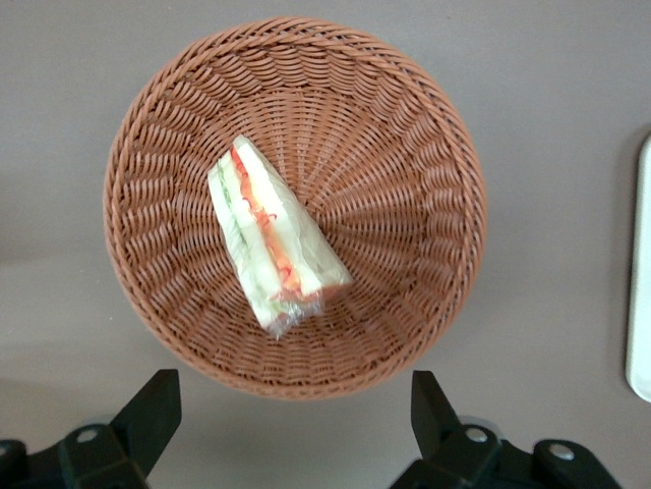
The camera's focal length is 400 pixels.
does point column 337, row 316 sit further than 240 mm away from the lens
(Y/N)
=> Y
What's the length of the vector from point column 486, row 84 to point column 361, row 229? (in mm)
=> approx. 157 mm
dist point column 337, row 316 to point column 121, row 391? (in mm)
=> approx. 239 mm
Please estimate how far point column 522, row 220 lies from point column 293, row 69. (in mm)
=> approx. 232 mm
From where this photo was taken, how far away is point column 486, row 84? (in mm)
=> approx. 323 mm
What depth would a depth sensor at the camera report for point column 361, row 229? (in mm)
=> approx. 339 mm
